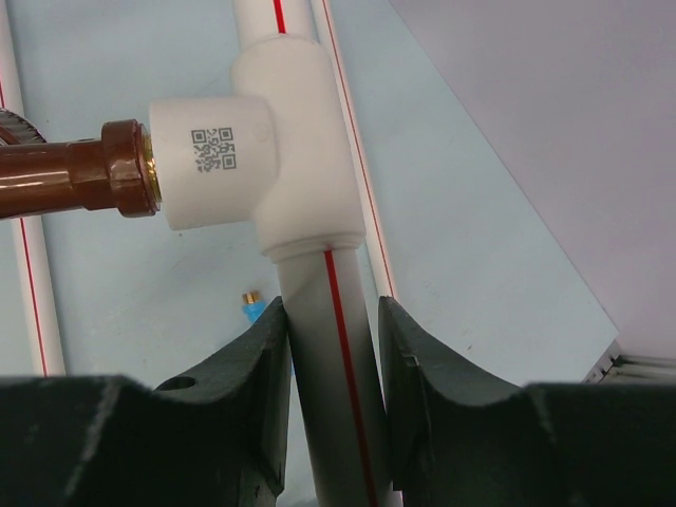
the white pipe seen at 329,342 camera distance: 119 mm
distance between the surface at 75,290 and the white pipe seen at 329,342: 423 mm
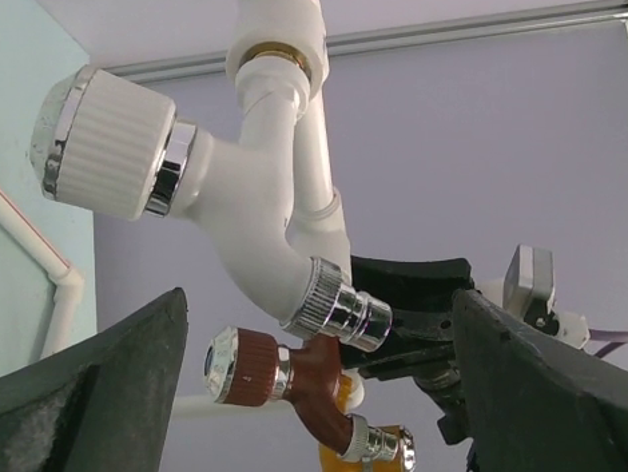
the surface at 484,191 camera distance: 871 mm
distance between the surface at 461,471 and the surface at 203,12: 809 mm
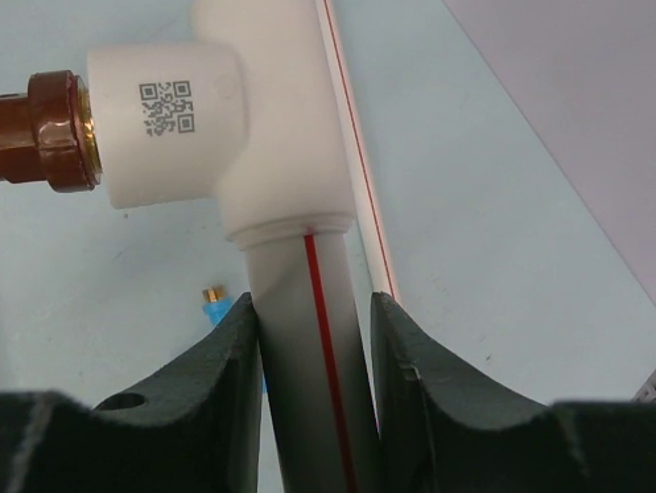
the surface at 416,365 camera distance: 92 mm
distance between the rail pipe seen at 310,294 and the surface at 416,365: 37 mm
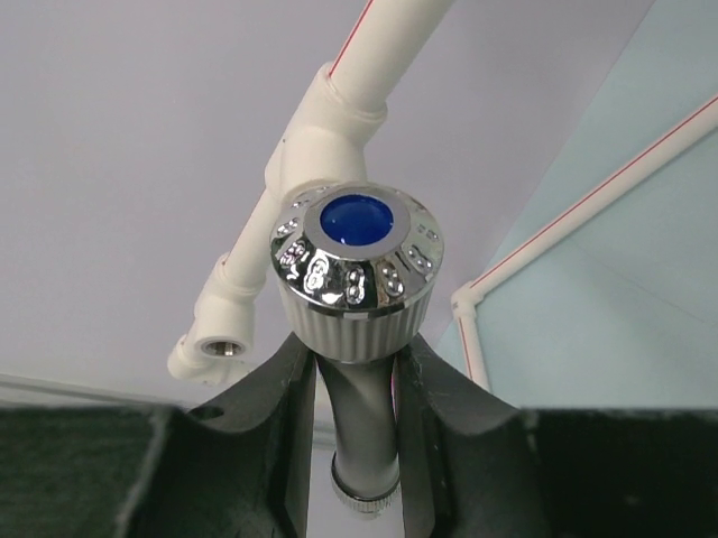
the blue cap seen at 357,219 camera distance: 101 mm
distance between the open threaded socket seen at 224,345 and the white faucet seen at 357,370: 215 mm
